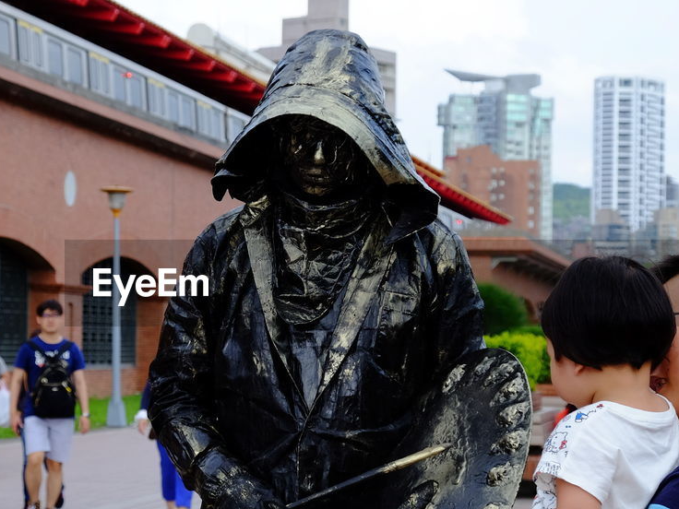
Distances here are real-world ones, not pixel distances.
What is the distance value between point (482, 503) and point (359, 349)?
43 cm

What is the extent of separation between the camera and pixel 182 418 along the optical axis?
2614 millimetres

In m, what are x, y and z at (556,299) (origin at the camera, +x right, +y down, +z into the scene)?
(0.36, 0.07, 2.14)

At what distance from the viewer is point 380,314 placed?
2620 millimetres

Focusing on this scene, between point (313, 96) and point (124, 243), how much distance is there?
28.4 m

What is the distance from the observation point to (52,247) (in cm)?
2716

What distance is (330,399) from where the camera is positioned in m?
2.56

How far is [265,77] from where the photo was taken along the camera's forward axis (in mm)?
53815

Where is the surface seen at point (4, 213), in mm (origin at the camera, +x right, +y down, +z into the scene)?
(-6755, -834, 25109)

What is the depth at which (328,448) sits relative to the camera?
2.53 meters

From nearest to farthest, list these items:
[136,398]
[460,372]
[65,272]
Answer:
1. [460,372]
2. [65,272]
3. [136,398]

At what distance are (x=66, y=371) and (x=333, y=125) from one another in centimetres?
739

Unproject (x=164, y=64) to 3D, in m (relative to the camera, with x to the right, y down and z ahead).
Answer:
(-4.40, -4.80, 31.74)

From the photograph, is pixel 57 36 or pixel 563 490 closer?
pixel 563 490

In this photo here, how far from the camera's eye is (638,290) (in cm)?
207

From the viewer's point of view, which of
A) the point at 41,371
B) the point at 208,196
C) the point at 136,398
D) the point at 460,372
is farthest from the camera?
the point at 208,196

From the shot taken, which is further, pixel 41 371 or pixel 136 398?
pixel 136 398

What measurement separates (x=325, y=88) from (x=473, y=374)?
655 millimetres

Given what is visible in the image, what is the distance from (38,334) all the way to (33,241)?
54.5 ft

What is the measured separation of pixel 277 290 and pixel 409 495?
0.54 metres

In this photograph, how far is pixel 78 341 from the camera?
95.4ft

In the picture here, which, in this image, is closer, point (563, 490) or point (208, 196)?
point (563, 490)

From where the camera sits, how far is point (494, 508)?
230 centimetres
